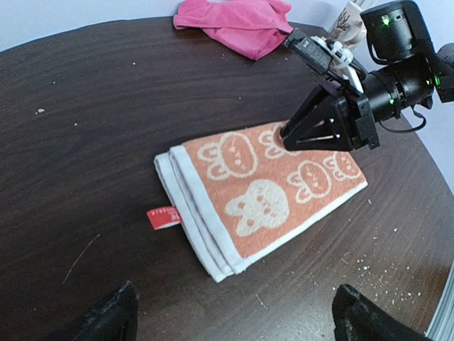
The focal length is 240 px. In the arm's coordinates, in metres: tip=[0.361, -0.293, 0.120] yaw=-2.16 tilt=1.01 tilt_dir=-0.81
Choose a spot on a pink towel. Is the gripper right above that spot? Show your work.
Pink towel: pixel (251, 26)
Going straight down, the gripper lands at: (194, 303)
Gap right in the image: about 0.050 m
Gap up in the image: about 0.423 m
Image right, in the arm's axes = (cos(yaw), sin(yaw)) = (cos(-2.16), sin(-2.16)) = (-0.556, -0.831)
Image up, in the arm's axes = (-sin(yaw), cos(yaw)) = (0.831, -0.556)
Move = gap right * image right + gap up * image up = 0.050 * (-0.556, -0.831) + 0.423 * (0.831, -0.556) = (0.324, -0.277) m
New position = tip + move = (0.361, -0.293) + (0.324, -0.277) = (0.685, -0.570) m
Distance to move = sqrt(0.324^2 + (-0.277)^2) = 0.426 m
Lined up (within 0.02 m)? 0.426 >= 0.02, so no
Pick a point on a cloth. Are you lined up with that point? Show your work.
Cloth: pixel (246, 195)
Going straight down, the gripper lands at: (194, 303)
Gap right in the image: about 0.040 m
Gap up in the image: about 0.102 m
Image right, in the arm's axes = (cos(yaw), sin(yaw)) = (cos(-2.16), sin(-2.16)) = (-0.556, -0.831)
Image up, in the arm's axes = (-sin(yaw), cos(yaw)) = (0.831, -0.556)
Move = gap right * image right + gap up * image up = 0.040 * (-0.556, -0.831) + 0.102 * (0.831, -0.556) = (0.063, -0.090) m
New position = tip + move = (0.361, -0.293) + (0.063, -0.090) = (0.424, -0.383) m
Distance to move = sqrt(0.063^2 + (-0.090)^2) = 0.110 m
Lined up (within 0.02 m)? 0.110 >= 0.02, so no
